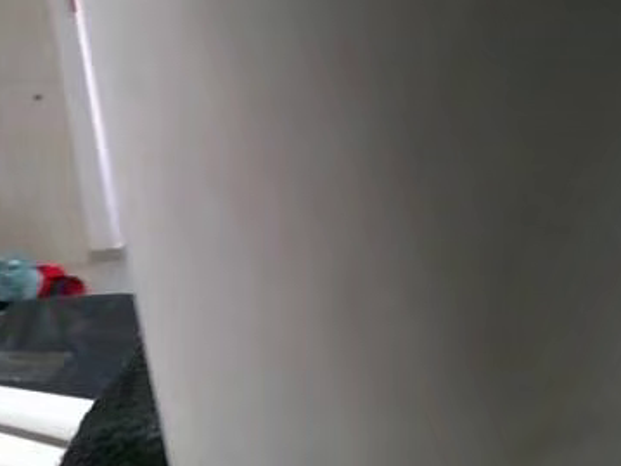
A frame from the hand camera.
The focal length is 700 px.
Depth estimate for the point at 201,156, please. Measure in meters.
Around 0.050 meters.
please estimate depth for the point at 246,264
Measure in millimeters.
Depth: 51 millimeters.
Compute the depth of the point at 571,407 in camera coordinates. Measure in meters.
Maybe 0.052 meters.
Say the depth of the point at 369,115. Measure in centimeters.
4.4 centimeters, roughly.
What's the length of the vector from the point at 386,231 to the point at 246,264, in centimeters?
roughly 1.1 centimeters
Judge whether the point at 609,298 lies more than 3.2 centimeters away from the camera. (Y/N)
Y
